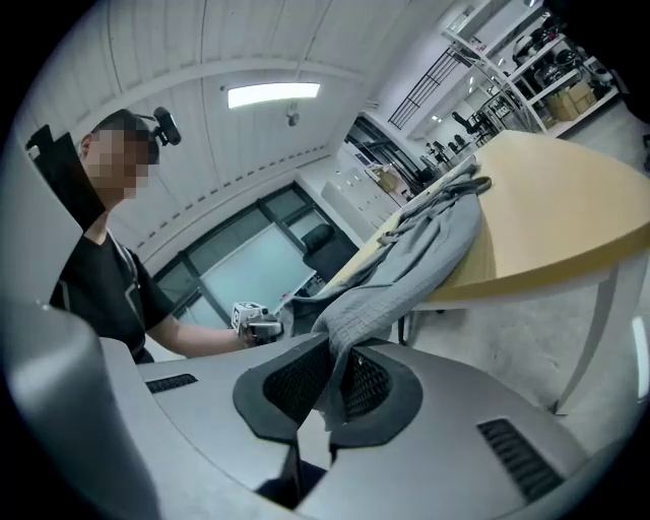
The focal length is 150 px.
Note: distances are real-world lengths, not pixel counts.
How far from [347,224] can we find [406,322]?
7.089 feet

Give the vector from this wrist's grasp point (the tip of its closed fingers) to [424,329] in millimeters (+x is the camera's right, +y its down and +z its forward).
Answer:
(688, 475, 888)

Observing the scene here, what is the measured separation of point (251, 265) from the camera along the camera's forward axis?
246.5cm

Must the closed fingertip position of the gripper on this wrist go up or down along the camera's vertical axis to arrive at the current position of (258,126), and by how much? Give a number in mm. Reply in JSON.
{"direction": "up", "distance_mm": 1942}

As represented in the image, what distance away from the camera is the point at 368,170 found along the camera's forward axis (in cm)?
343.8

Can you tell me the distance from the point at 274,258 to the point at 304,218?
1.024 metres

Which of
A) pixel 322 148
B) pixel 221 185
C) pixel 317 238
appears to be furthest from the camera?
pixel 322 148

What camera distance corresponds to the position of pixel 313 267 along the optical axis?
1280mm

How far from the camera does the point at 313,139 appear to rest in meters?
2.785

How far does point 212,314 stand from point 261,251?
133.3 cm

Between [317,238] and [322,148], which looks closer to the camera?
[317,238]

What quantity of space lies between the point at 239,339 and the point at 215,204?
2.601m

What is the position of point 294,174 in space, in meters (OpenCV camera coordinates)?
(-0.820, -1.789, 2.936)

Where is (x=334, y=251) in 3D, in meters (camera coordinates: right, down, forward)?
(0.015, -0.072, 1.406)

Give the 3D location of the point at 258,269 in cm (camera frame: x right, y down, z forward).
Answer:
(-128.7, 18.1, 249.2)

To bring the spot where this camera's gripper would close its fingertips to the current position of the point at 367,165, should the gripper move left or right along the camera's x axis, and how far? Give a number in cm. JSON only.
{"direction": "right", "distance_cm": 96.3}

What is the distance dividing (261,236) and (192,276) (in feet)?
4.566

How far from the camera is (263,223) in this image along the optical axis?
279.7cm

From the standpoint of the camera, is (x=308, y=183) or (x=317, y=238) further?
(x=308, y=183)

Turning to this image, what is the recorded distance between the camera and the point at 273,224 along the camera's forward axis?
278.8 centimetres

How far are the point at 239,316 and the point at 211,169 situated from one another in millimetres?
2437

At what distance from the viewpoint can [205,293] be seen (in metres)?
2.019

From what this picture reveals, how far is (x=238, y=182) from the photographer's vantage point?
2.269 m

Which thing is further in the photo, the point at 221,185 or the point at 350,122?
the point at 350,122

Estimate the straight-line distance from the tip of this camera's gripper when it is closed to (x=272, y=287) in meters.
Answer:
2.639

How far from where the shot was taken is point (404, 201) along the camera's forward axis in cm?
389.1

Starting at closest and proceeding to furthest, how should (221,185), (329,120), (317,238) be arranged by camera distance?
(317,238), (221,185), (329,120)
